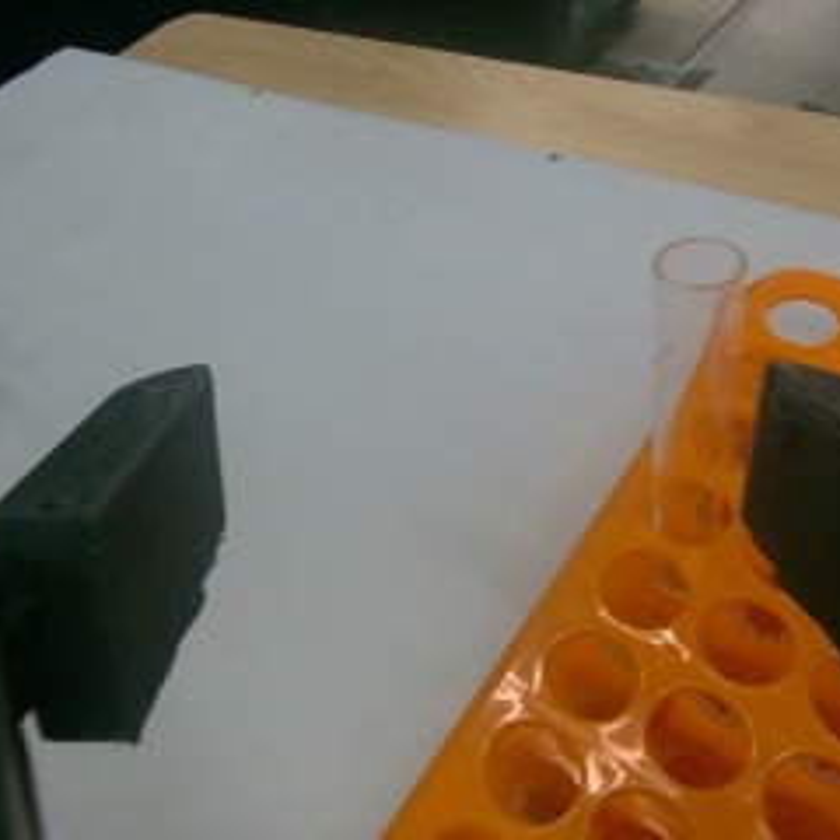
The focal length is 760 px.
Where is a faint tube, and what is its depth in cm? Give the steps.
Location: (701, 267)
Endpoints: (656, 392), (733, 392)
Size in the image = 733 - 656 = 77 px
Real size ≈ 1.4 cm
Depth = focal length * real size / size in the image = 760 * 1.4 / 77 = 13.8 cm
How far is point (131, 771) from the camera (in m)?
0.208
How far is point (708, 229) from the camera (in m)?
0.302
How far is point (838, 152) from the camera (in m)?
0.349
